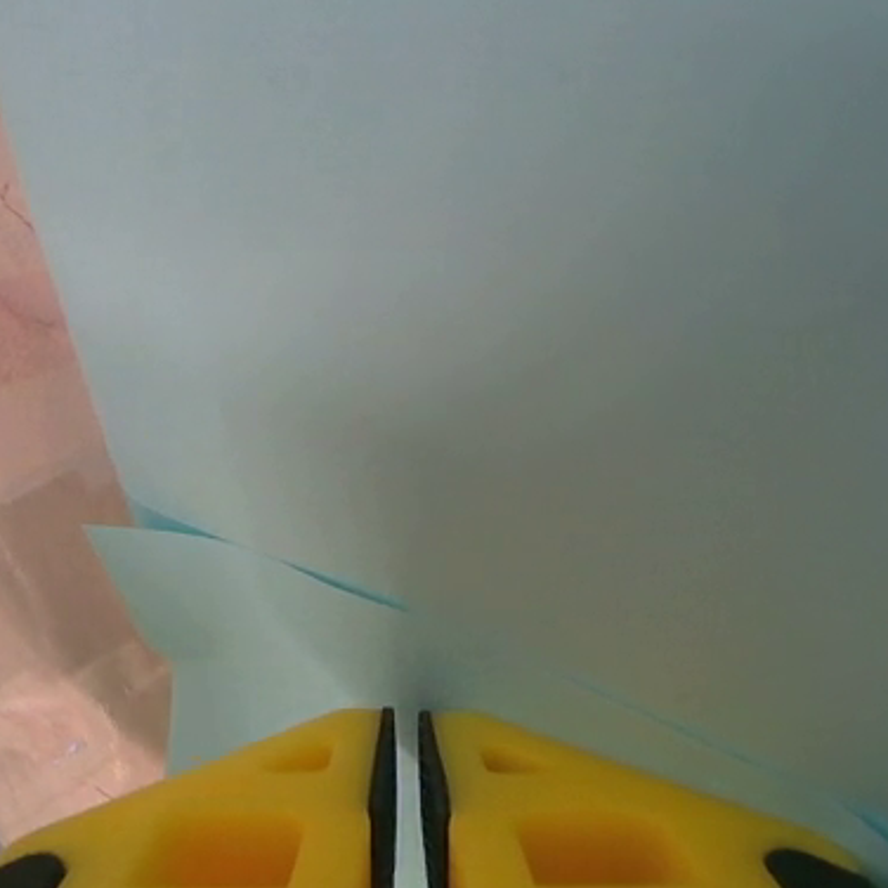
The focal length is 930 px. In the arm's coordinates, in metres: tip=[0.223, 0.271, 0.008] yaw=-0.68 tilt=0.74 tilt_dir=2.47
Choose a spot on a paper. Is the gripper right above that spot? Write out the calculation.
Paper: at (615, 249)
Where the gripper would land: (423, 745)
Gap right in the image ≈ 0.016 m
Gap up in the image ≈ 0.054 m
Image right, in the arm's axes = (cos(yaw), sin(yaw)) = (cos(-0.68), sin(-0.68)) = (0.778, -0.629)
Image up, in the arm's axes = (-sin(yaw), cos(yaw)) = (0.629, 0.778)
Move = gap right × image right + gap up × image up = 0.016 × (0.778, -0.629) + 0.054 × (0.629, 0.778) = (0.046, 0.032) m
New position = tip + move = (0.223, 0.271) + (0.046, 0.032) = (0.269, 0.303) m
Distance to move = √(0.046² + 0.032²) = 0.056 m
Lined up (within 0.02 m)? 0.056 ≥ 0.02, so no
